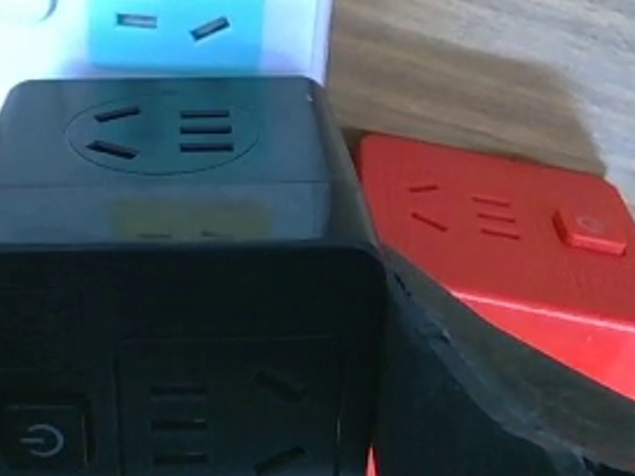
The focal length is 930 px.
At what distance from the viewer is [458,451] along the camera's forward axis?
0.093m

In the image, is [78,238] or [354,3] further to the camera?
[354,3]

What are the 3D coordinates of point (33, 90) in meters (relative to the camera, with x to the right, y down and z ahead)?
(-0.052, -0.027, 0.163)

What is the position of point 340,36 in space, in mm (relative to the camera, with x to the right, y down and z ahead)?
(5, -45, 207)

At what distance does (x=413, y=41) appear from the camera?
20.8cm

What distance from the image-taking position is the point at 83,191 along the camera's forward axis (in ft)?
0.423

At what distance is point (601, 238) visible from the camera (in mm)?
193

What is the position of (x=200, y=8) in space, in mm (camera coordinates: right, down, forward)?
(-22, -44, 173)

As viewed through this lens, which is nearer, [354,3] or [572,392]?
[572,392]

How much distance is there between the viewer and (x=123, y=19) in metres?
0.175

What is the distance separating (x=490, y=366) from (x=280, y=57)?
0.098 metres

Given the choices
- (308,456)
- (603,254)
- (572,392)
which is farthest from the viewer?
(603,254)

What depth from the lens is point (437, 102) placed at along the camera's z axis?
216mm

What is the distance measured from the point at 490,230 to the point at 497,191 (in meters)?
0.017

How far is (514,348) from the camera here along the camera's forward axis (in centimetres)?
10.3

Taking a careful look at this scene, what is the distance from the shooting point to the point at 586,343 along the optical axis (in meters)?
0.177

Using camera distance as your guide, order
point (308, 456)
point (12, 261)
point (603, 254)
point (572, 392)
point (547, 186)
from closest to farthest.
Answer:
point (572, 392) → point (12, 261) → point (308, 456) → point (603, 254) → point (547, 186)

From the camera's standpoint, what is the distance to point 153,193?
12.9 centimetres

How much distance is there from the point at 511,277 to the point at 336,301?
0.063 meters

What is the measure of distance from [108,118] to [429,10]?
8.4 centimetres

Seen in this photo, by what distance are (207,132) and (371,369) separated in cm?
4.7

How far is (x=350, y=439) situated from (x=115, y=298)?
0.040m

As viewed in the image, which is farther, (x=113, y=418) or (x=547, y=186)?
(x=547, y=186)
